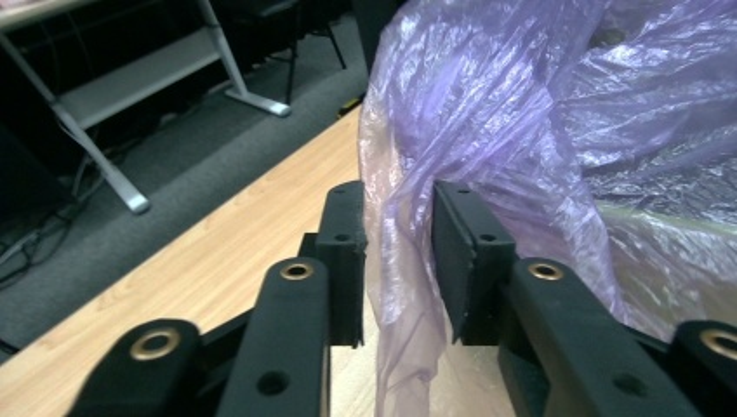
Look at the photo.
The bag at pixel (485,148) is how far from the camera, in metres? 0.16
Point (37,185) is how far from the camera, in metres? 1.32
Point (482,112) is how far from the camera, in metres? 0.16
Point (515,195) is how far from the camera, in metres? 0.15
